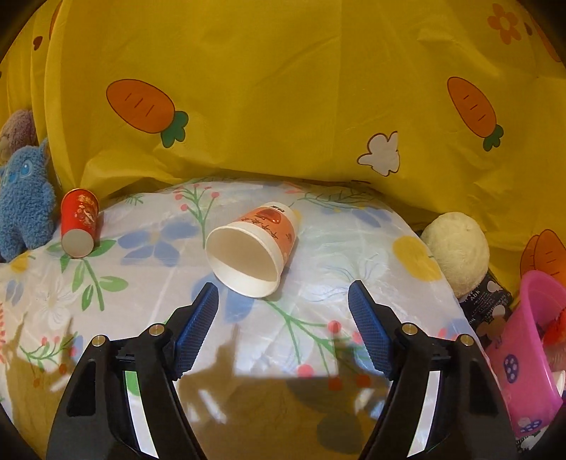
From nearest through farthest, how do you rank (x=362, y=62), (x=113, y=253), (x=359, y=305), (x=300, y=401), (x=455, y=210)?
(x=359, y=305)
(x=300, y=401)
(x=362, y=62)
(x=113, y=253)
(x=455, y=210)

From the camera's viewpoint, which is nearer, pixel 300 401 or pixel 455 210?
pixel 300 401

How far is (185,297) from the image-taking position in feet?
0.613

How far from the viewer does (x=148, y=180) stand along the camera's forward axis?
12.14 inches

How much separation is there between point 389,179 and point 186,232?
273 mm

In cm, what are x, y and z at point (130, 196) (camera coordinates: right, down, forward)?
(-24.6, -5.8, 29.3)

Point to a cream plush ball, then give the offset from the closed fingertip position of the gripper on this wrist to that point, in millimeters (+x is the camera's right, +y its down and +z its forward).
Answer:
(456, 255), offset (253, -3, 112)

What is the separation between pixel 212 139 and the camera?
0.276 m

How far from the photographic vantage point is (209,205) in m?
0.283

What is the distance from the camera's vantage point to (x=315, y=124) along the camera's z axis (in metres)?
0.222

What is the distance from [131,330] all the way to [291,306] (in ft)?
0.495

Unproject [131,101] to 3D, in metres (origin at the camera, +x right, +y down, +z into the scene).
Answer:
(-0.237, -0.206, 0.238)

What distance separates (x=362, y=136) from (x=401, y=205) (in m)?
0.162

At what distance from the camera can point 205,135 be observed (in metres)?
0.275

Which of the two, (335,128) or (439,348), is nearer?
(439,348)

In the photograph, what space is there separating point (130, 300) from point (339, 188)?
313 mm

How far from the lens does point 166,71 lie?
0.220 m

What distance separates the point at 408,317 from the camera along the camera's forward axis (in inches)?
6.71
